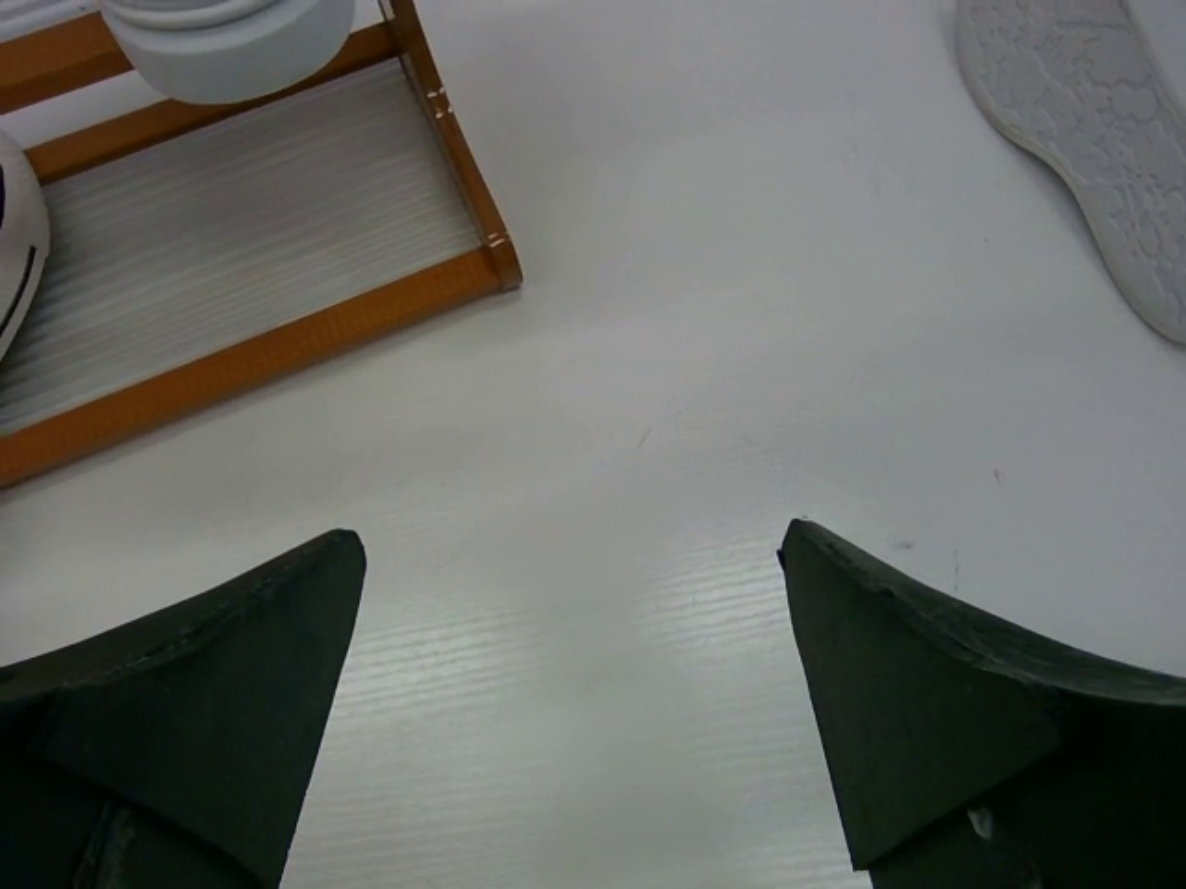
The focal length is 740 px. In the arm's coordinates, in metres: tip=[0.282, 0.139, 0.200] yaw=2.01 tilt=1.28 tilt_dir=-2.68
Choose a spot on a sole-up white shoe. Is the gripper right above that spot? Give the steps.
Sole-up white shoe: pixel (1081, 78)
Where the gripper would land: (616, 658)
Error right in the image ≈ 0.228 m
Error up in the image ≈ 0.254 m
Image right, in the arm's axes = (cos(yaw), sin(yaw)) = (cos(2.01), sin(2.01)) = (-0.425, 0.905)
Image up, in the arm's axes = (-sin(yaw), cos(yaw)) = (-0.905, -0.425)
Move = error right × image right + error up × image up = 0.228 × (-0.425, 0.905) + 0.254 × (-0.905, -0.425) = (-0.327, 0.098) m
Goal = tip + move = (0.282, 0.139) + (-0.327, 0.098) = (-0.045, 0.237) m
Distance to move = √((-0.327)² + 0.098²) = 0.341 m
Lined up (within 0.02 m)? 0.341 ≥ 0.02, so no
